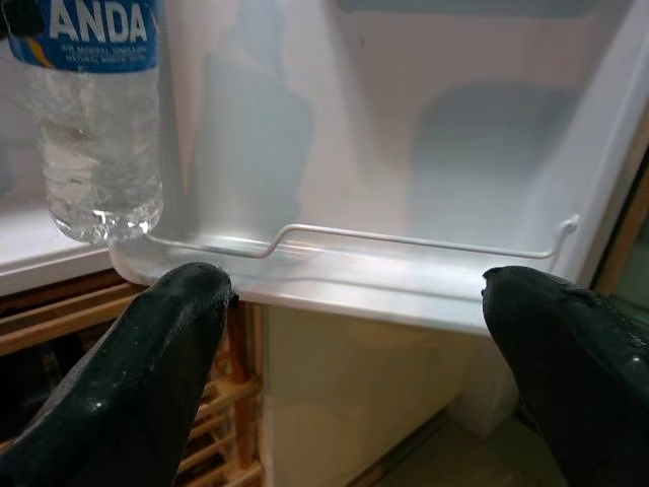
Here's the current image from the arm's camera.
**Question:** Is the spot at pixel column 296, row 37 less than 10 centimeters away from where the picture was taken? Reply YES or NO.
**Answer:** NO

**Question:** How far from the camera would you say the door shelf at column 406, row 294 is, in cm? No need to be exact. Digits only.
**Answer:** 25

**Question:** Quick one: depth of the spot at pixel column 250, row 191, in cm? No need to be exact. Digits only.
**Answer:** 28

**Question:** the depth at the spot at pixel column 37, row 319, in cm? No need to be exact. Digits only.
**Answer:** 35

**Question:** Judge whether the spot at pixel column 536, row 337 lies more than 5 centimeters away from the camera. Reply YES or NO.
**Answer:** YES

